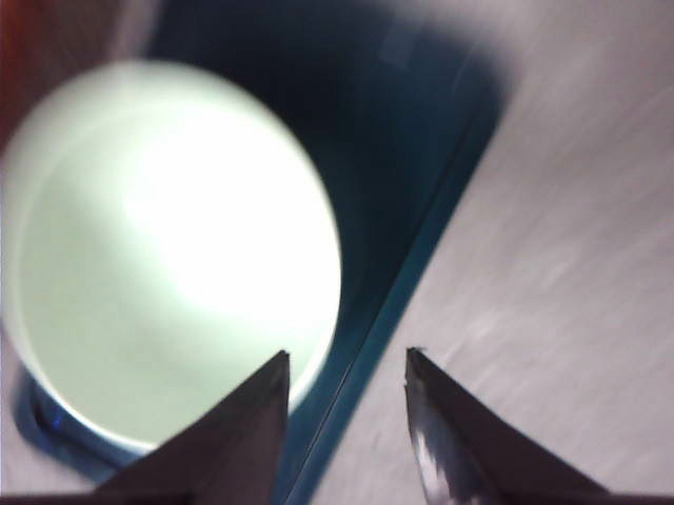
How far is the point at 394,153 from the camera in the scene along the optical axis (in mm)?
217

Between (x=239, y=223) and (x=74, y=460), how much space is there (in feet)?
0.518

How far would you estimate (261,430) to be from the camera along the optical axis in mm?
94

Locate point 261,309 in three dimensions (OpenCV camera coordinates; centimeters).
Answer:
(-3.9, 2.7, 22.2)

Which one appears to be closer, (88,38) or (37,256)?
(37,256)

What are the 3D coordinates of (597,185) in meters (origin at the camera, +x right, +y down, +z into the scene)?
(0.111, -0.029, 0.211)

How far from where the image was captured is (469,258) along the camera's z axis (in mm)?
221

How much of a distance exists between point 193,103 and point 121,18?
3.92 inches

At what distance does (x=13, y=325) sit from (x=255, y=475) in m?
0.137

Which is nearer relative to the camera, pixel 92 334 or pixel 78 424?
pixel 92 334

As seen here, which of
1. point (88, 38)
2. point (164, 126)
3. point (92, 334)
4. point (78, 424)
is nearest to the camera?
point (164, 126)

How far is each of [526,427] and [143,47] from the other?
0.255m

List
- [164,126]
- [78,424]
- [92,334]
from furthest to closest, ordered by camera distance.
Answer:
[78,424]
[92,334]
[164,126]

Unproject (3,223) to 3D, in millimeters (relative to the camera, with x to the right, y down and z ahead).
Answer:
(-161, -13, 225)

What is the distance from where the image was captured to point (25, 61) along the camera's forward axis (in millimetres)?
223

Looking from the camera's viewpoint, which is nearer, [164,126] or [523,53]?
[164,126]

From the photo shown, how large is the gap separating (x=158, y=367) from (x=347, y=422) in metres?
0.092

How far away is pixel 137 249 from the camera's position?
21.7 cm

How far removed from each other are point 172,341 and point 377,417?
4.17 inches

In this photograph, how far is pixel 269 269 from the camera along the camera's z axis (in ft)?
0.727

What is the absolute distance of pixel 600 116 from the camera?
0.680 feet

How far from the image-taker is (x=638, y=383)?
0.219 metres

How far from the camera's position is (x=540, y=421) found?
0.226 metres
